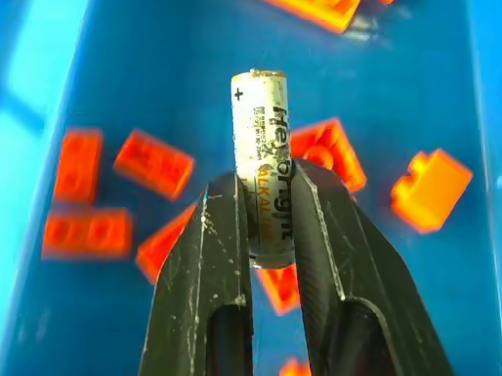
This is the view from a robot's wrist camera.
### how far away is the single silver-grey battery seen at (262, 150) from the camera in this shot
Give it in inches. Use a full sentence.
Relative to the camera, the single silver-grey battery seen at (262, 150) sits at a depth of 3.6 inches.

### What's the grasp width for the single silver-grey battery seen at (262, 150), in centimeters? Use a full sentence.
The estimated width of the single silver-grey battery seen at (262, 150) is 1.4 centimeters.

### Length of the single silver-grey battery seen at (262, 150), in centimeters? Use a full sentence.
In the real world, the longest dimension of the single silver-grey battery seen at (262, 150) is about 4.9 centimeters.

